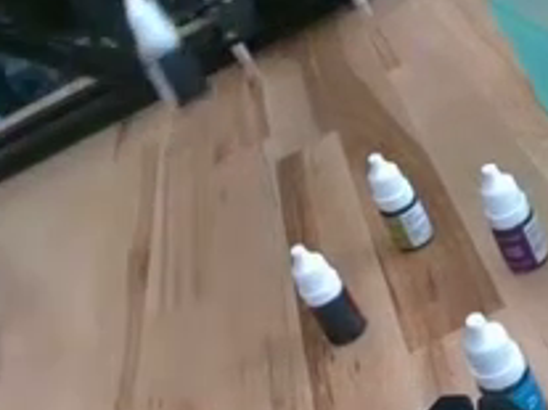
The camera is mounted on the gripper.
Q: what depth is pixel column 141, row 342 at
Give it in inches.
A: Maybe 18.1 in.
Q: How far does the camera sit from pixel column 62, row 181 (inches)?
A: Its depth is about 28.7 in.
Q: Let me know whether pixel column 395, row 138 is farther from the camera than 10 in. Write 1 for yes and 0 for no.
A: 1
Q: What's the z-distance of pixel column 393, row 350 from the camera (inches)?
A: Somewhere near 13.9 in.
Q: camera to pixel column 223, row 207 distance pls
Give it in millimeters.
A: That's 541 mm.
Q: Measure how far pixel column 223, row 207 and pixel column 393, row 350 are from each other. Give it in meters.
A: It's about 0.211 m.
